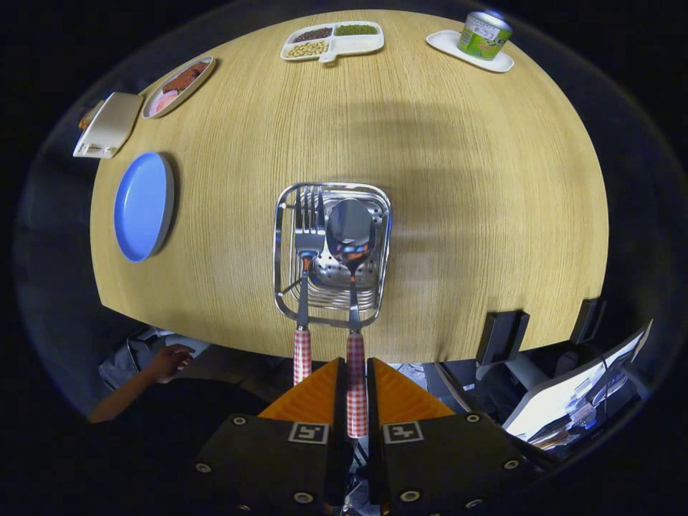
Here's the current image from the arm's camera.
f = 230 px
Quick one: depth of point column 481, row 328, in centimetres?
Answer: approx. 23.4 cm
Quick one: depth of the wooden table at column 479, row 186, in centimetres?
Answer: approx. 21.0 cm
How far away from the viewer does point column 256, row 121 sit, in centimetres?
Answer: approx. 23.6 cm
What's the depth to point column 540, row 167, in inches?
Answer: approx. 7.4 in
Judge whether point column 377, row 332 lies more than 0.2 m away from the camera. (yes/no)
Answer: yes
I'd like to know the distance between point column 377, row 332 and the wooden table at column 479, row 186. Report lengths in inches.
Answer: approx. 8.6 in
